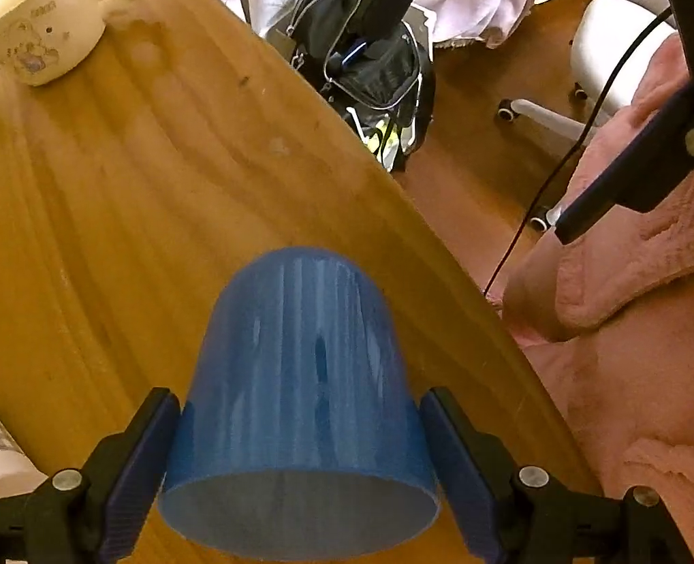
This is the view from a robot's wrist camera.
**Please give distance of point (194, 509) from point (205, 284). I need it in cm. Use a full sentence.**
The vector from point (194, 509) to point (205, 284) has a length of 12.0 centimetres.

**Of point (205, 284) and point (194, 509), which lies nearer to the camera? Use a full sentence.**
Checking point (205, 284) against point (194, 509), the one with less depth is point (194, 509).

**Depth of point (45, 131) from the viewer? I need it in cm. Use a full sentence.**
From the viewpoint of this photo, point (45, 131) is 21.7 centimetres away.

**What is the direct line distance between point (45, 131) and point (450, 550)? I need it in cm. Use a full sentence.**
The estimated distance from point (450, 550) to point (45, 131) is 34.4 centimetres.

**which of point (291, 28) and point (383, 424) does the camera see from farther away
Use a full sentence.**
Of the pair point (291, 28) and point (383, 424), the one farther out is point (291, 28).

**How far off is point (450, 550) from whoever took this picture? I need it in cm. Use a full sentence.**
The distance between the lens and point (450, 550) is 15.9 centimetres.

